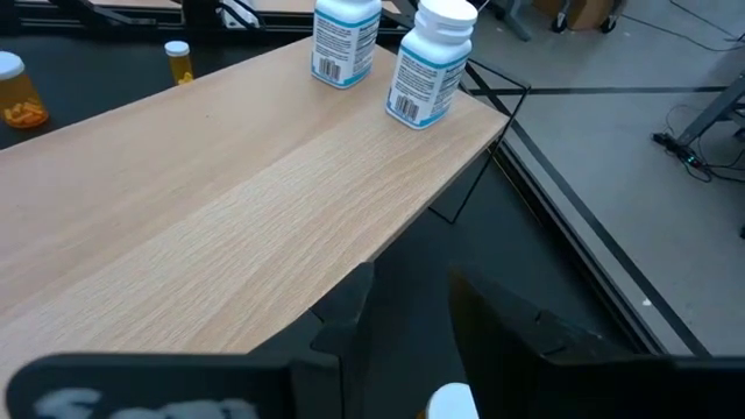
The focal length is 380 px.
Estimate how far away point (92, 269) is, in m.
0.182
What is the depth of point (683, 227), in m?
1.791
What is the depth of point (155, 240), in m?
0.198
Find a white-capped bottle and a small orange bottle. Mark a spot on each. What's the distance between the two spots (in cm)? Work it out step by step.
White-capped bottle: at (435, 44), depth ≈ 24.8 cm
Small orange bottle: at (21, 106), depth ≈ 40.5 cm
Gap in the image plane ≈ 42.3 cm
Depth gap = 40.5 - 24.8 = 15.7 cm
Total distance = √(gap in the image plane² + depth gap²) = √(42.3² + 15.7²) = 45.1 cm
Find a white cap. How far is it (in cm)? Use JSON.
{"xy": [177, 47], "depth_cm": 46.2}
